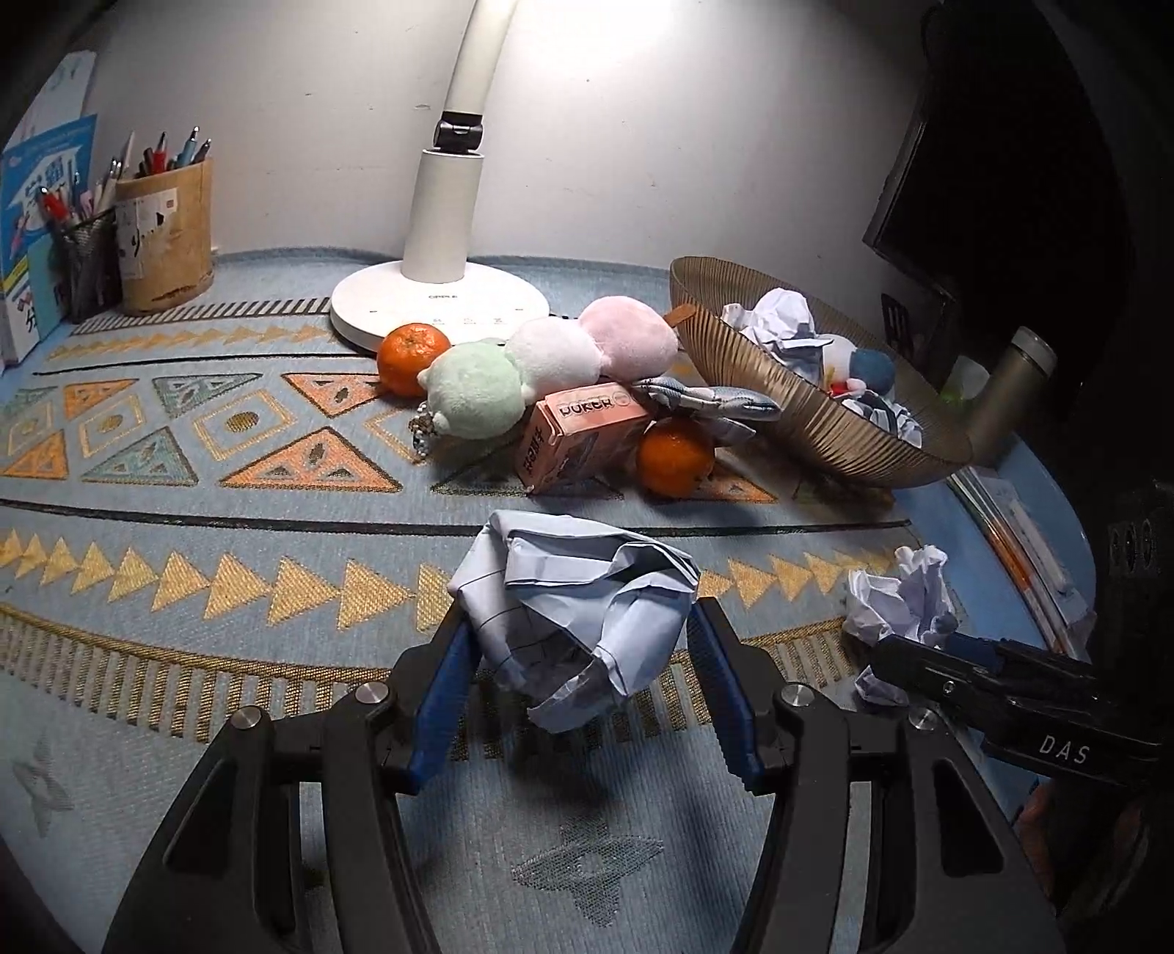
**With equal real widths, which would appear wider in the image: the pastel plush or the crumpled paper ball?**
the crumpled paper ball

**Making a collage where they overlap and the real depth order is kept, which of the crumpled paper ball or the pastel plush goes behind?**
the pastel plush

